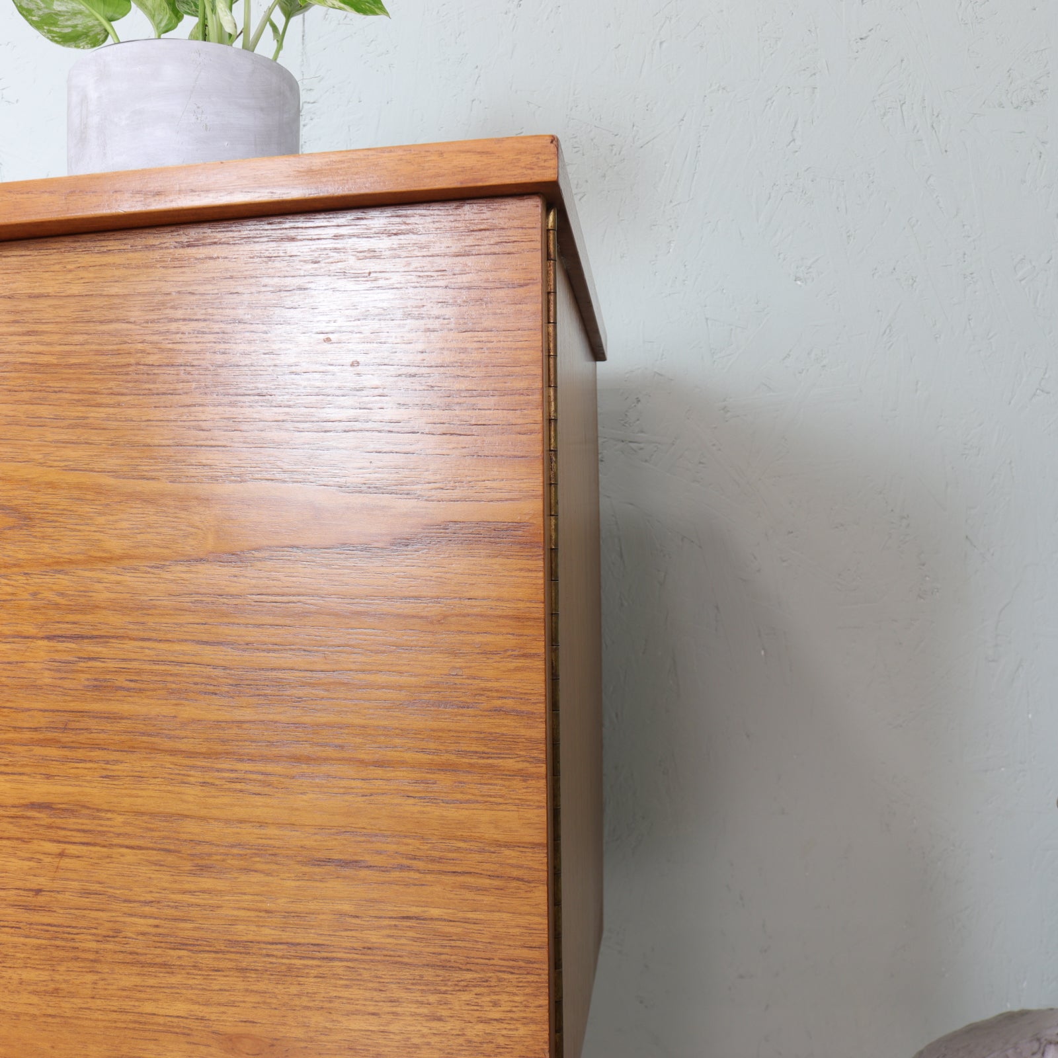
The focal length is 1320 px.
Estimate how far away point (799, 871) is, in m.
1.051
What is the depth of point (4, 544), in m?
0.712
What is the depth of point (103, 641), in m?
0.698
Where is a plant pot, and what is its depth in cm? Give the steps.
Location: (177, 107)
Edges: (67, 109), (299, 103)
Size in the image = √((299 − 67)² + (109 − 103)²) = 232 px
Actual size ≈ 14.0 cm
Depth = focal length × actual size ÷ size in the image = 1320 × 14.0 ÷ 232 = 79.7 cm
